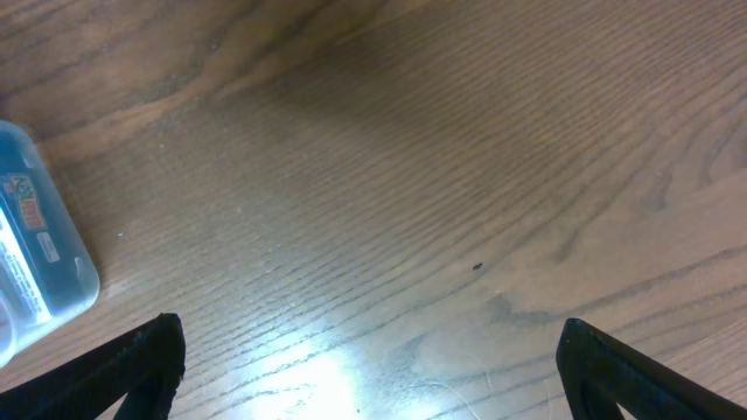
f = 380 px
To be level with the container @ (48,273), the gripper must still advance three inches.
In the left-right direction, the container is displaced from the claw by six inches to the left.
